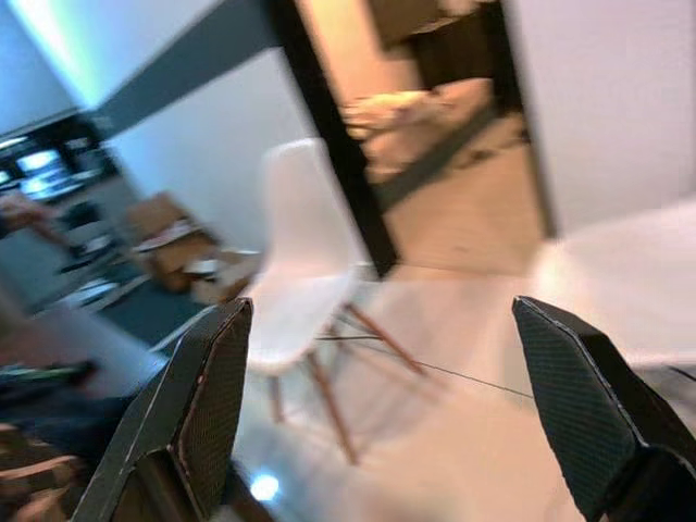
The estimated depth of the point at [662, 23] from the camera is 31 inches.
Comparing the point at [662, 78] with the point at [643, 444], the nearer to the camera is the point at [643, 444].
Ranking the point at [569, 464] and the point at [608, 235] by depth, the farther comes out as the point at [608, 235].
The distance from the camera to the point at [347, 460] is 43 inches.
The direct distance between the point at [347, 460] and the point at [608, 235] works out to 31 inches.
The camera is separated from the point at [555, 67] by 36 inches.
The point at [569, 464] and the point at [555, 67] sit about 40 inches from each other.
